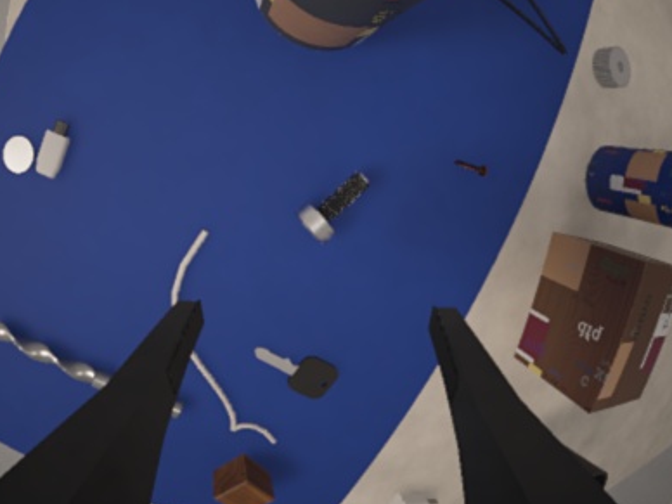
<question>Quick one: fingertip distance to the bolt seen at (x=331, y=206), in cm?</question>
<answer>about 10.8 centimetres</answer>
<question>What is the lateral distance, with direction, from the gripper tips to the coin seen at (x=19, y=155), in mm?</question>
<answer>left by 164 millimetres</answer>
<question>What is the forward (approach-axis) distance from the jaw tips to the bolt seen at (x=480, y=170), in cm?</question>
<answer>about 14.5 centimetres</answer>
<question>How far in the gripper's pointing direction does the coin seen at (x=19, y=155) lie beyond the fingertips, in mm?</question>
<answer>about 86 millimetres</answer>
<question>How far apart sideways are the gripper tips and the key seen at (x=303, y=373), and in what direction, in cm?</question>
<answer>left by 1.0 centimetres</answer>
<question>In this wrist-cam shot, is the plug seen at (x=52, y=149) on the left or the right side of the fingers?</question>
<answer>left</answer>
